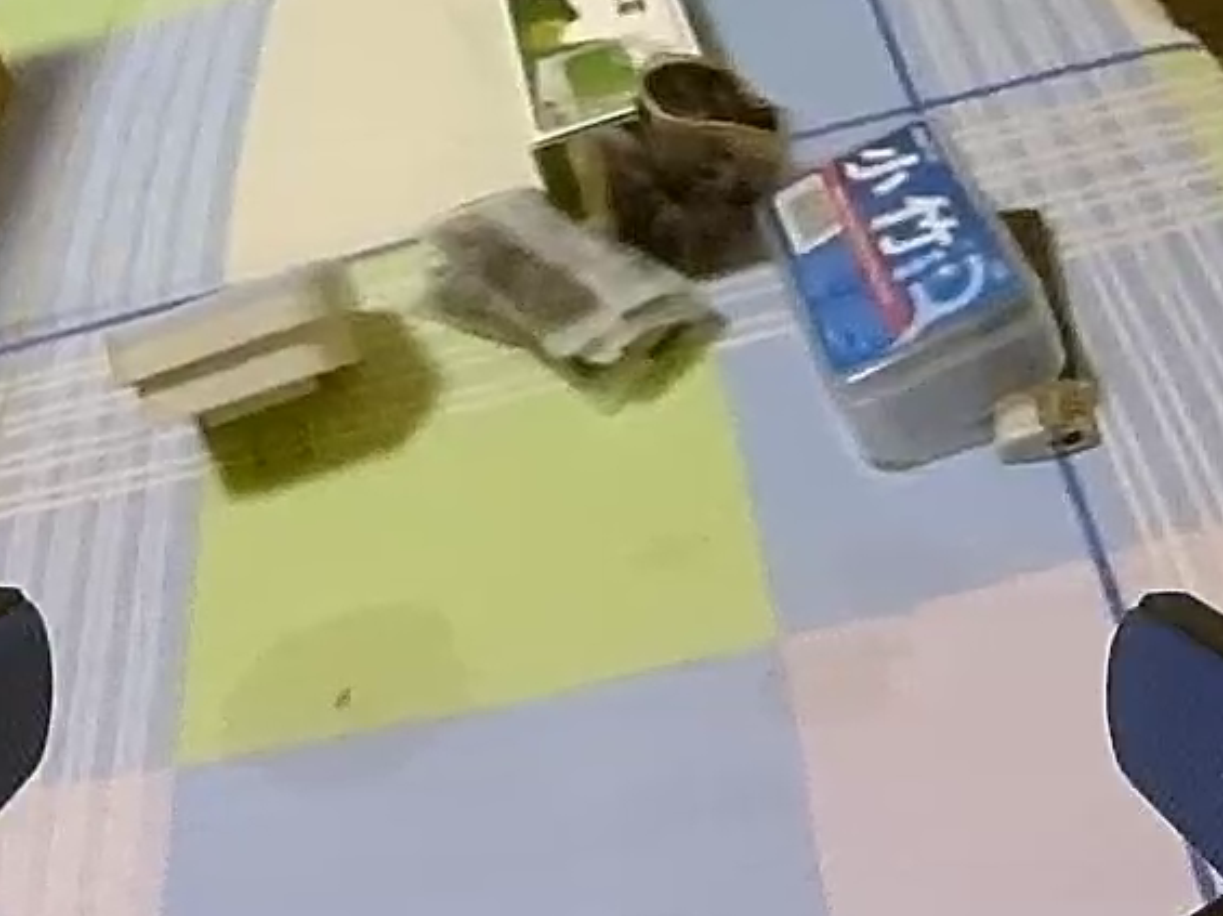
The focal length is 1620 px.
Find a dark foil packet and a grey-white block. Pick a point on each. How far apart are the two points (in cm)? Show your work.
Dark foil packet: pixel (566, 289), depth ≈ 43.3 cm
Grey-white block: pixel (241, 354), depth ≈ 41.4 cm
Difference across the image ≈ 8.6 cm
Depth difference = 43.3 - 41.4 = 1.9 cm
Total distance = √(difference across the image² + depth difference²) = √(8.6² + 1.9²) = 8.8 cm
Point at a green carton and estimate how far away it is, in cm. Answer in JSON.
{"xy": [598, 40], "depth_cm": 50.0}
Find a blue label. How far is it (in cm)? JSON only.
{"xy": [912, 310], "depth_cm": 37.4}
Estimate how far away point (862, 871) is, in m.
0.309
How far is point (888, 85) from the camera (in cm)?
49.9
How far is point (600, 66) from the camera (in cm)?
48.8
